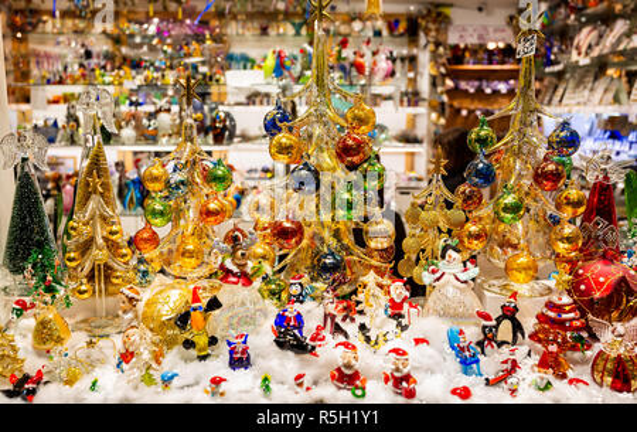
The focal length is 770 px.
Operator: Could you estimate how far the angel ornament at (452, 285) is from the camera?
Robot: 0.809 metres
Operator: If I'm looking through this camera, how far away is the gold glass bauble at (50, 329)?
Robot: 0.755 metres
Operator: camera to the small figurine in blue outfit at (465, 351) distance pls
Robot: 0.732 metres
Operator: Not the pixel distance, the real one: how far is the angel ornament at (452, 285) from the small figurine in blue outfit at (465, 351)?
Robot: 0.095 metres
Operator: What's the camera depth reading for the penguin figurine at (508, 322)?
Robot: 0.784 metres
